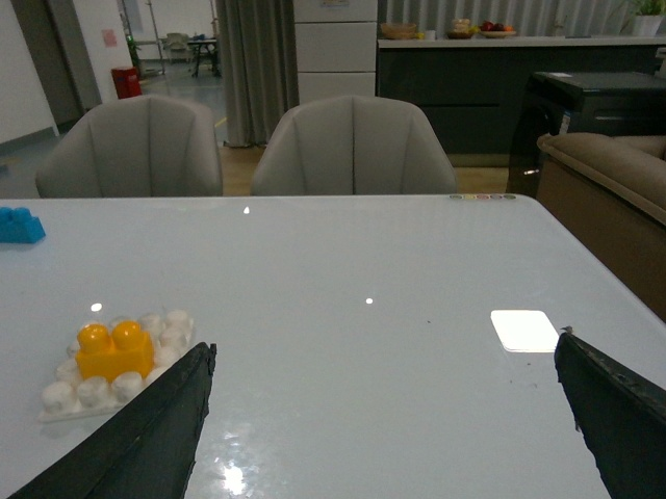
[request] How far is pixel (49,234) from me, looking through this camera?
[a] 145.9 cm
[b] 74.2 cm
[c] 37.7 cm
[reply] [b]
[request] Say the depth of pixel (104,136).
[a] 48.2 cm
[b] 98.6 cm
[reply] [b]
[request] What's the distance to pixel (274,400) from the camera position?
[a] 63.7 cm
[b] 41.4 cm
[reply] [b]
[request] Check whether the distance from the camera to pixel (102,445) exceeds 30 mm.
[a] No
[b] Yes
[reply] [b]
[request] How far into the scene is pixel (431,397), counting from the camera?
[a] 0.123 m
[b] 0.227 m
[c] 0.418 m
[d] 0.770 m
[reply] [c]
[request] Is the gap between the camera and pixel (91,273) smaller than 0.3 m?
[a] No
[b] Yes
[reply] [a]
